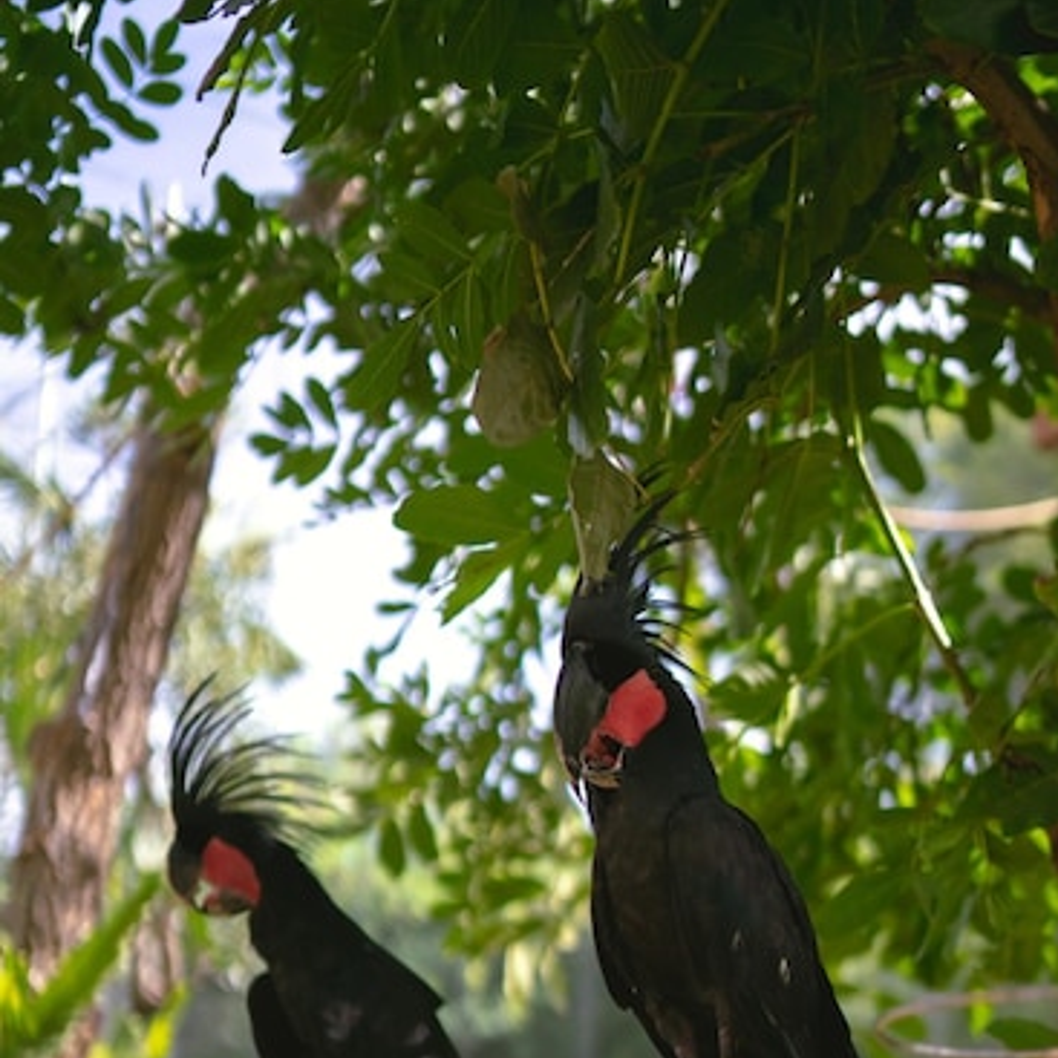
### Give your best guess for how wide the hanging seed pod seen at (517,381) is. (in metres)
0.05

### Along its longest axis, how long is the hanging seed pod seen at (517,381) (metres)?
0.08

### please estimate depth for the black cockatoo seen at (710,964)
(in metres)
2.02

